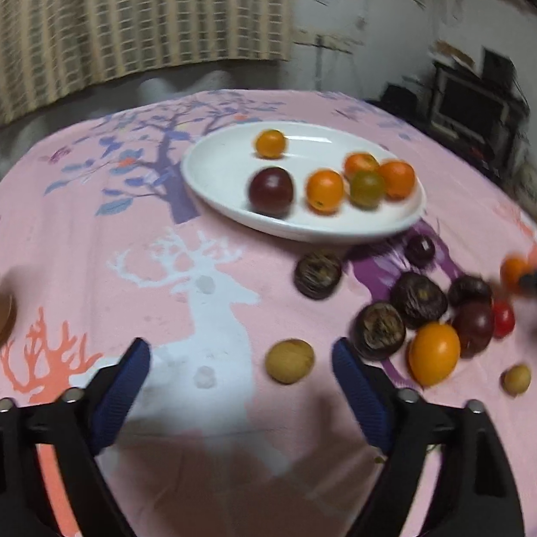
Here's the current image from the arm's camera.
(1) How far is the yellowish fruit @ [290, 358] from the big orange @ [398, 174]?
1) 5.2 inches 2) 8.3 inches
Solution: 2)
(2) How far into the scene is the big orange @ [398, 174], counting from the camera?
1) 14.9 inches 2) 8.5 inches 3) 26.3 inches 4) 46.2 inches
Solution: 2)
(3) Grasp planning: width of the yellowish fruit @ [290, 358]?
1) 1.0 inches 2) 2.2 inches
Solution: 1)
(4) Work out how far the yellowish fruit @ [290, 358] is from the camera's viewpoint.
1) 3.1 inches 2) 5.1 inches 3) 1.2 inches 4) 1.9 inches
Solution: 2)
